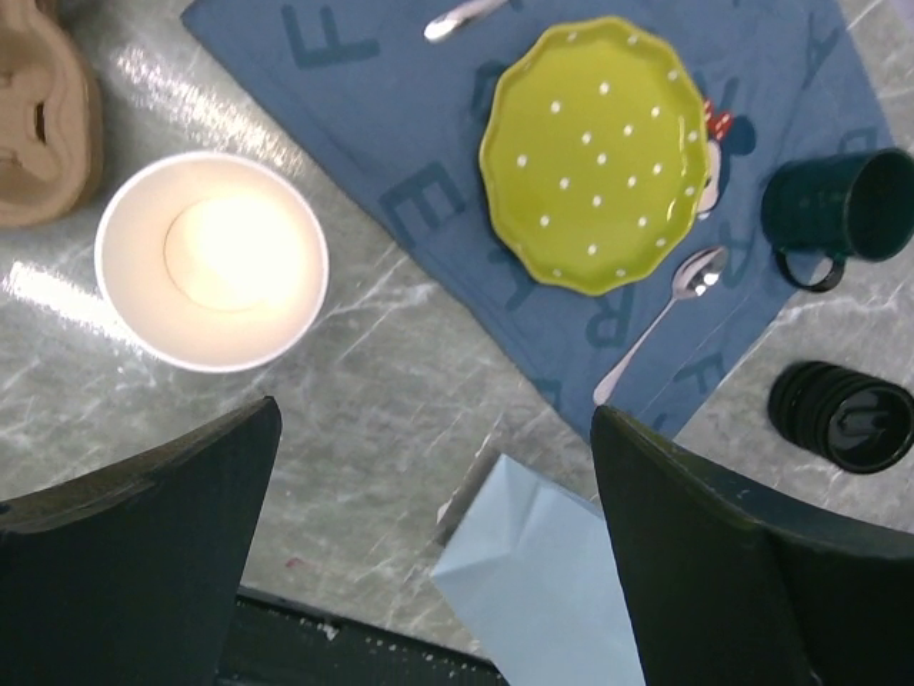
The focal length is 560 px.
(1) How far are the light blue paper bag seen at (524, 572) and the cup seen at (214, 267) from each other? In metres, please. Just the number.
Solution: 0.281
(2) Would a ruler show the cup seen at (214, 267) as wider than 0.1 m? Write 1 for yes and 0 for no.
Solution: 0
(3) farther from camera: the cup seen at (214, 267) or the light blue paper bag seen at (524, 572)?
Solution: light blue paper bag
